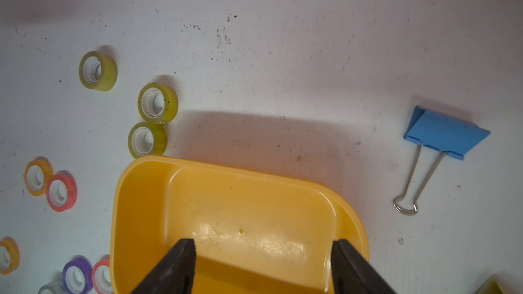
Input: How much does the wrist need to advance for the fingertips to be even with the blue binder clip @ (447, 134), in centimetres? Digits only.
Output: 10.3
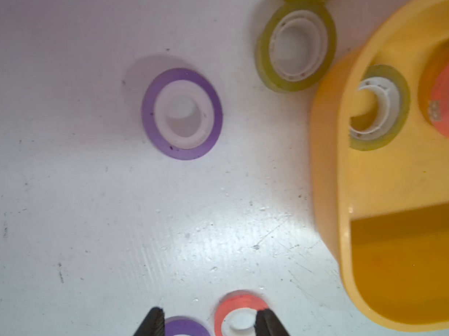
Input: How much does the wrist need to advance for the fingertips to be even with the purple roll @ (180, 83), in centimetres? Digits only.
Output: 11.4
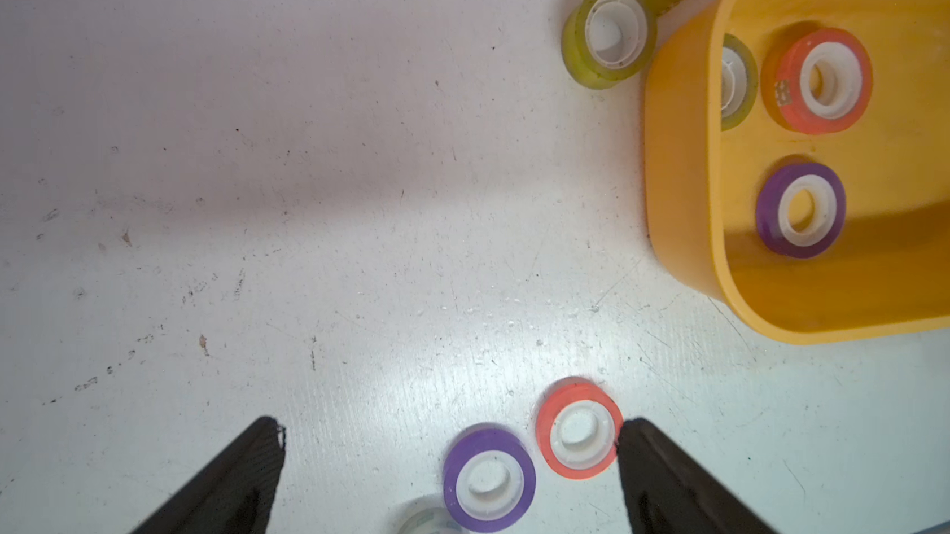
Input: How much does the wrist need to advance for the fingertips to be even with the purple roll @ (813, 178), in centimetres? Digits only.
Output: 14.9
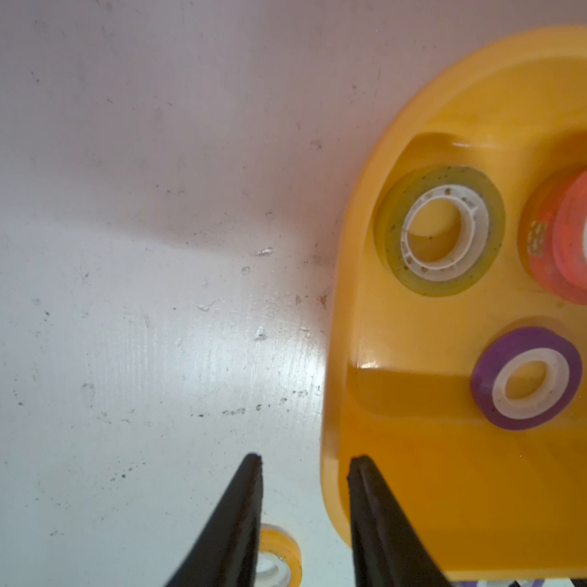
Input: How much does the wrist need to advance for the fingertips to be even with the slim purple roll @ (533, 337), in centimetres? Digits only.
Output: 7.2
